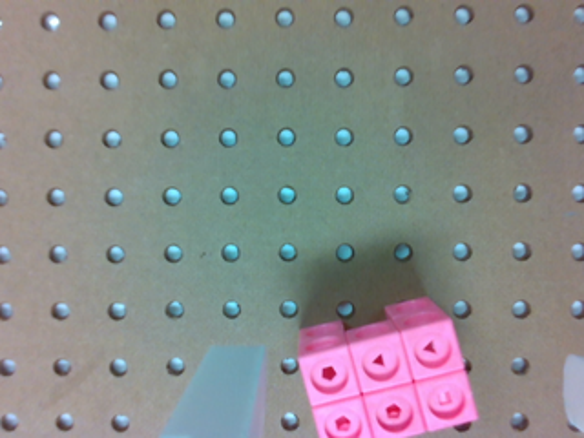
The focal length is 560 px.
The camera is 0.24 meters above the table.
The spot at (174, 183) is 0.00 meters above the table.
